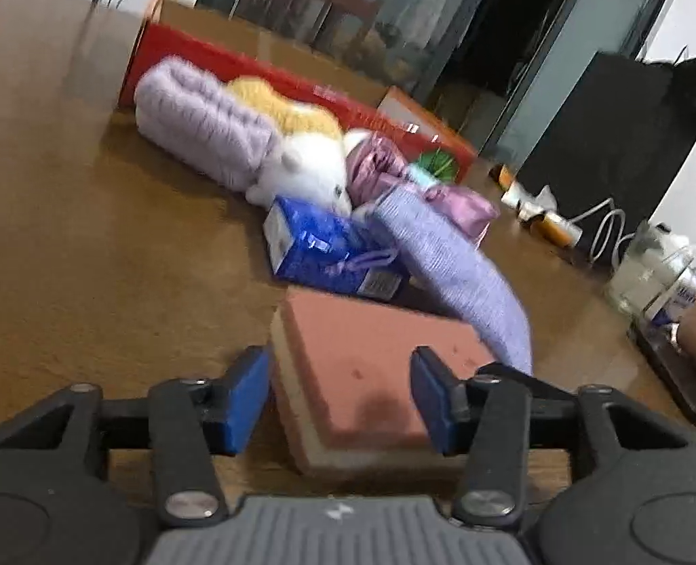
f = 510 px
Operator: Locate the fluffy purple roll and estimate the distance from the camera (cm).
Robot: (202, 120), 28.2 cm
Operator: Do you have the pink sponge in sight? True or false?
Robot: true
